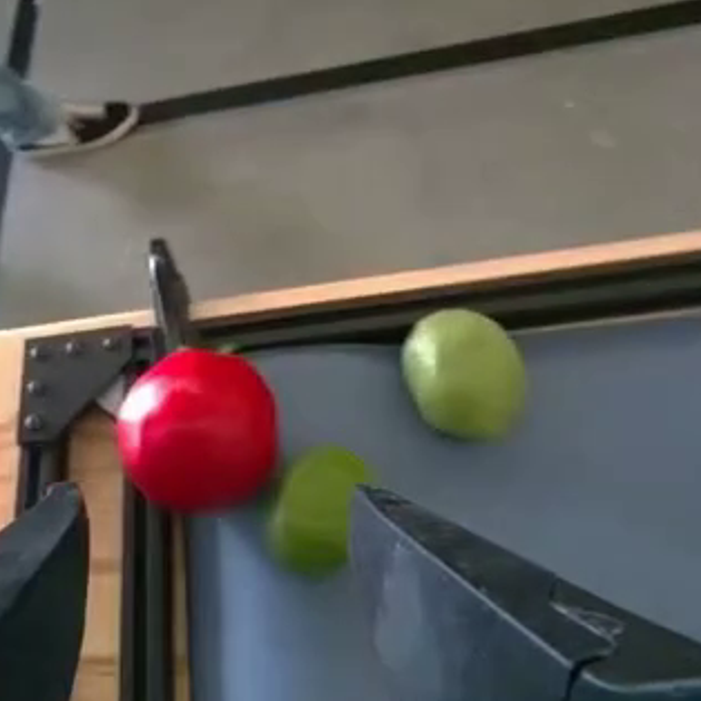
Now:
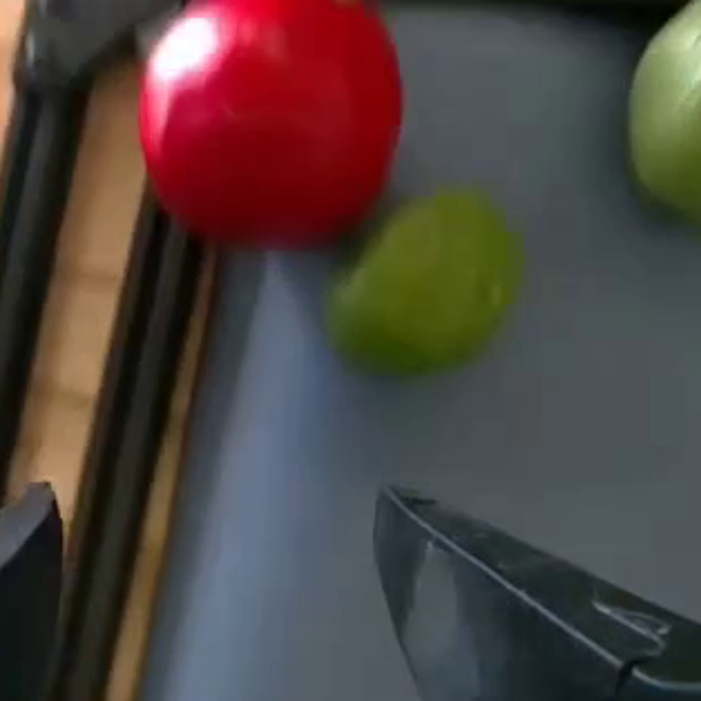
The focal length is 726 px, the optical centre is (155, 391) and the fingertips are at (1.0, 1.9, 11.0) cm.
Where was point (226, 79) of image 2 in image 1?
[171, 409]
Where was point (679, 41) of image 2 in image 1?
[415, 345]
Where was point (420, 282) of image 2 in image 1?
[317, 500]
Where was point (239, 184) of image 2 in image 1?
[192, 466]
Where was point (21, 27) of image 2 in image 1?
[19, 410]
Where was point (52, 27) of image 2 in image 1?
[40, 406]
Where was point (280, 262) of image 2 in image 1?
[226, 517]
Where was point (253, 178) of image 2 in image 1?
[199, 461]
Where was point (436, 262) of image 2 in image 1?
[326, 486]
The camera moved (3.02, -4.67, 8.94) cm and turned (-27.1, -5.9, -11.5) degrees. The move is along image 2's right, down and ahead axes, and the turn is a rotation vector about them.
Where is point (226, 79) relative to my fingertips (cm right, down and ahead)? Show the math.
Same point in image 1: (171, 409)
Lens distortion: small
Corrected for the turn = (171, 409) rotated by (27.1, 5.9, 11.5) degrees = (286, 55)
Disparity in x = 286 − 226 = 60 px
Pixels from centre = 286 − 155 = 131 px
Depth = (focal length × move right − pixels from centre × move ahead) ÷ disparity = (726 × 3.02 − 131 × 8.94) ÷ 60 = (2192.52 − 1171.14) ÷ 60 = 1021.38 ÷ 60 = 17.0 cm
Right of the camera = (x − centre x) × depth ÷ focal length = (226 − 155) × 17.0 ÷ 726 = 1.7 cm
Down from the camera = (y − centre y) × depth ÷ focal length = (79 − 391) × 17.0 ÷ 726 = -7.3 cm
Offset = (right, down, depth) − fingertips = (1.7, -7.3, 17.0) − (1.0, 1.9, 11.0) = (0.7, -9.2, 6.0) cm
Between the fingers? no
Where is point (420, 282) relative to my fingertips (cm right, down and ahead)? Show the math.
Same point in image 1: (317, 500)
Lens distortion: small
Corrected for the turn = (317, 500) rotated by (27.1, 5.9, 11.5) degrees = (414, 189)
Disparity in y = 189 − 282 = -93 px
Pixels from centre = 189 − 391 = -202 px
Depth = (focal length × move down − pixels from centre × move ahead) ÷ disparity = (726 × (-4.67) − (-202) × 8.94) ÷ (-93) = (-3390.42 − (-1805.88)) ÷ (-93) = -1584.54 ÷ (-93) = 17.0 cm
Right of the camera = (x − centre x) × depth ÷ focal length = (420 − 155) × 17.0 ÷ 726 = 6.2 cm
Down from the camera = (y − centre y) × depth ÷ focal length = (282 − 391) × 17.0 ÷ 726 = -2.6 cm
Offset = (right, down, depth) − fingertips = (6.2, -2.6, 17.0) − (1.0, 1.9, 11.0) = (5.2, -4.5, 6.0) cm
Between the fingers? no
